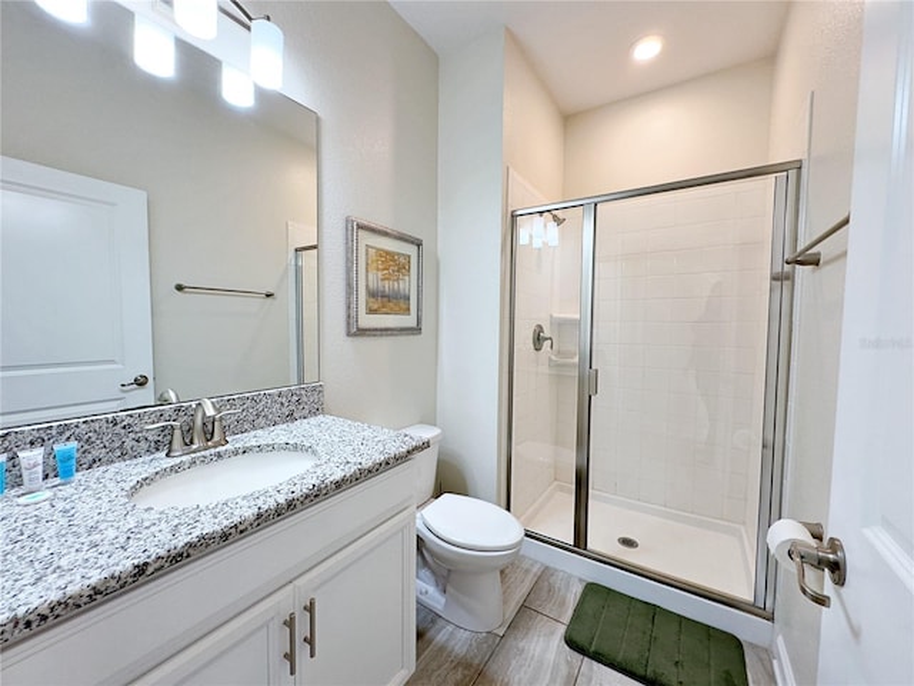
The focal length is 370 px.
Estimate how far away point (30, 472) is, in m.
0.804
